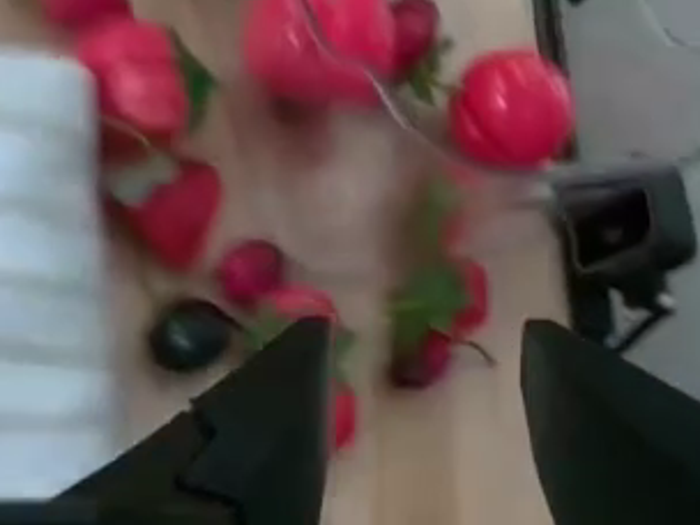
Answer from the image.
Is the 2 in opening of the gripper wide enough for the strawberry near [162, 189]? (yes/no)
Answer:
Yes.
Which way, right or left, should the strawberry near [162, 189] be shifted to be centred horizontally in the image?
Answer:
right
